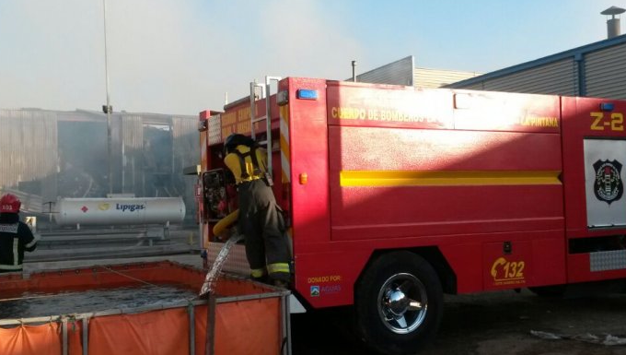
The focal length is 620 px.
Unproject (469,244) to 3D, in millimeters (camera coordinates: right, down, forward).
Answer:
(1571, 678, 6225)

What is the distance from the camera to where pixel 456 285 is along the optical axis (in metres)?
6.14

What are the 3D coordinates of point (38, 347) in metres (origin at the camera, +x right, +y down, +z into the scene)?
(-1.72, 1.06, 3.79)

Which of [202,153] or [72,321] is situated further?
[202,153]

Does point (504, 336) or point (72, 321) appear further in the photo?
point (504, 336)

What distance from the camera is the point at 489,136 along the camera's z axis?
21.1 feet

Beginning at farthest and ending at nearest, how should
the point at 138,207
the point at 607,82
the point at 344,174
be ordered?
1. the point at 138,207
2. the point at 607,82
3. the point at 344,174

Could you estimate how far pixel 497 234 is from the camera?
640cm

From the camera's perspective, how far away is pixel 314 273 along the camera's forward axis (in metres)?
5.41

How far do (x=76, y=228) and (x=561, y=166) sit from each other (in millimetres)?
20761

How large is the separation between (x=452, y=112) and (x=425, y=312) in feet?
6.60

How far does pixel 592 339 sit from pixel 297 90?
4.02 m

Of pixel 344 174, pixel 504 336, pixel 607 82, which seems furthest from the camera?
pixel 607 82

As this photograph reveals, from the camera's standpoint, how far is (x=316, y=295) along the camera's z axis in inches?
213

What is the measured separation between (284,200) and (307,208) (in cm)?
22

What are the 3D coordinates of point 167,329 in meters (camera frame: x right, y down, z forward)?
(-1.01, 1.05, 4.20)

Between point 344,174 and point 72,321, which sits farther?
point 344,174

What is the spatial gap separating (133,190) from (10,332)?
39.0 meters

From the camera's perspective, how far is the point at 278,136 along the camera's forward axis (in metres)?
5.73

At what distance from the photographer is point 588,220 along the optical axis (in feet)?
23.3

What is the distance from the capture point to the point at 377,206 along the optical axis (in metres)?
5.78

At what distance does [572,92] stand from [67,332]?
17.4m

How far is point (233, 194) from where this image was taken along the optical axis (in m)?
6.35
